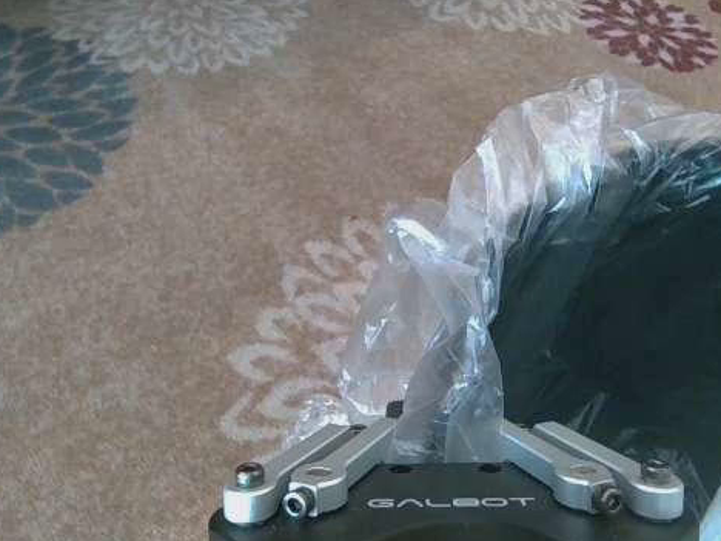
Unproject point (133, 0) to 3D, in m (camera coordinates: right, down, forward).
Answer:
(-0.305, -0.364, 0.838)

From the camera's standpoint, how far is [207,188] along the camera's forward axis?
2.108 feet

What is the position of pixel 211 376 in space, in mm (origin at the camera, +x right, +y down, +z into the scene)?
(-123, 89, 516)

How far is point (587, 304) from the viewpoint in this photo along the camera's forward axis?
0.224 metres

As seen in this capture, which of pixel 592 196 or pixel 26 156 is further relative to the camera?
pixel 26 156

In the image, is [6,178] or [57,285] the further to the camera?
[6,178]

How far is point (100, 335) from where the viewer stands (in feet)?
1.750

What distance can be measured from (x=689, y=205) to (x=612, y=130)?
4.1 cm

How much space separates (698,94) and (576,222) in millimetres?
760

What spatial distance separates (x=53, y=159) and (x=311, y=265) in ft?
0.991

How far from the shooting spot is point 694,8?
37.28 inches

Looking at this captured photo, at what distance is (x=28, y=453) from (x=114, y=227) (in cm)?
22.5

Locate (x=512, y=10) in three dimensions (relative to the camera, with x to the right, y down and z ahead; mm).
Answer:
(229, -392, 900)

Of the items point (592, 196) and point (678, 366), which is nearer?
point (592, 196)

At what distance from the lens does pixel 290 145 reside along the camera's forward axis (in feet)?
2.261

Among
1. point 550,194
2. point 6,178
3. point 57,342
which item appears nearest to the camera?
point 550,194

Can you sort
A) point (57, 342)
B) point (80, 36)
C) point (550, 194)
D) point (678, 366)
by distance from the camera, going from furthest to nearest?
1. point (80, 36)
2. point (57, 342)
3. point (678, 366)
4. point (550, 194)

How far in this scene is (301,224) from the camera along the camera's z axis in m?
0.621

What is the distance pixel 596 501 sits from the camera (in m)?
0.121

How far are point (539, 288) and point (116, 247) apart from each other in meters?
0.484

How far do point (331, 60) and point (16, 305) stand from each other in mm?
469

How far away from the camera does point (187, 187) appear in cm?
64.2

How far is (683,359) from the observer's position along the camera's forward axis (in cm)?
24.1
